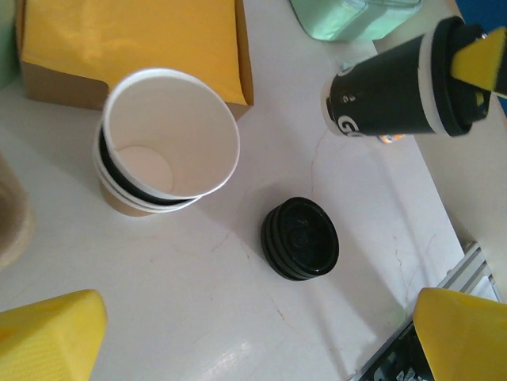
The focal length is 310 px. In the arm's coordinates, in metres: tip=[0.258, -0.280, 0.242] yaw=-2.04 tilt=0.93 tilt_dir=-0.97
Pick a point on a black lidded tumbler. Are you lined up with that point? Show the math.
Black lidded tumbler: pixel (392, 91)
Going straight down, the gripper lands at: (123, 301)
Gap right in the picture: about 0.144 m
Gap up in the picture: about 0.152 m
Picture right, in the arm's axes = (cos(yaw), sin(yaw)) = (cos(-2.04), sin(-2.04)) = (-0.452, -0.892)
Picture up, in the arm's axes = (-sin(yaw), cos(yaw)) = (0.892, -0.452)
Move = gap right * picture right + gap up * picture up = 0.144 * (-0.452, -0.892) + 0.152 * (0.892, -0.452) = (0.070, -0.197) m
Goal = tip + move = (0.258, -0.280) + (0.070, -0.197) = (0.328, -0.477) m
Distance to move = sqrt(0.070^2 + (-0.197)^2) = 0.209 m
Lined up (within 0.02 m)? 0.209 >= 0.02, so no
